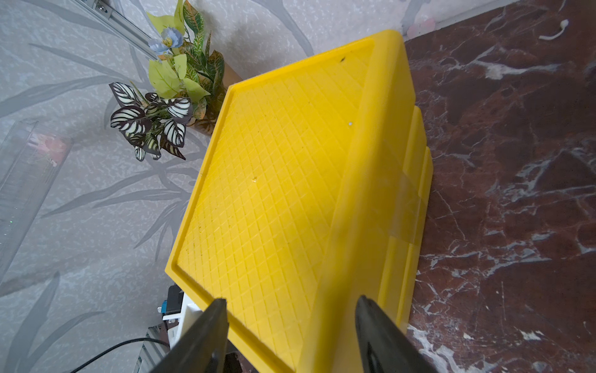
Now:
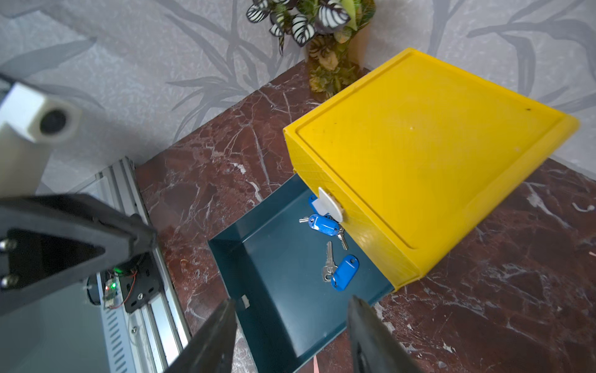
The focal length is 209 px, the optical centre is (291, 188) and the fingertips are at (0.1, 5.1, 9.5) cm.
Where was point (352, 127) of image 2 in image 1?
[213, 220]
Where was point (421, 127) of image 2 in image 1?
[261, 170]
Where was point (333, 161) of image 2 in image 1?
[207, 279]
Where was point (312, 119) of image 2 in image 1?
[183, 237]
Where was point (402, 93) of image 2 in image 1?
[238, 143]
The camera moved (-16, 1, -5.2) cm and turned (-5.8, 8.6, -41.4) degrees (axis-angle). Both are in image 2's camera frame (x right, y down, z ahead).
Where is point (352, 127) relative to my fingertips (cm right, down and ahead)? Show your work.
In image 1: (213, 220)
Lens distortion: small
Corrected for the turn = (213, 220) rotated by (5.8, -8.6, 41.4) degrees = (183, 127)
Shift in x = 183 - 352 = -169 px
Pixels from centre = 183 - 291 = -108 px
Depth = (focal length · move right - pixels from centre · move ahead) / shift = (209 · (-16) - (-108) · (-5.2)) / (-169) = (-3344 - 561.6) / (-169) = -3905.6 / (-169) = 23.1 cm
Right of the camera ≈ 6.8 cm
Down from the camera ≈ -6.2 cm
From the fingertips = (right, down, depth) - fingertips = (6.8, -6.2, 23.1) - (0.1, 5.1, 9.5) = (6.7, -11.3, 13.6) cm
Is that point where the fingertips would close? no
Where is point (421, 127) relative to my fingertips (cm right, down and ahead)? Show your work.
In image 1: (261, 170)
Lens distortion: small
Corrected for the turn = (261, 170) rotated by (5.8, -8.6, 41.4) degrees = (258, 122)
Shift in x = 258 - 421 = -163 px
Pixels from centre = 258 - 291 = -33 px
Depth = (focal length · move right - pixels from centre · move ahead) / shift = (209 · (-16) - (-33) · (-5.2)) / (-163) = (-3344 - 171.6) / (-163) = -3515.6 / (-163) = 21.6 cm
Right of the camera ≈ 13.6 cm
Down from the camera ≈ -5.8 cm
From the fingertips = (right, down, depth) - fingertips = (13.6, -5.8, 21.6) - (0.1, 5.1, 9.5) = (13.5, -10.9, 12.1) cm
Is that point where the fingertips would close? no
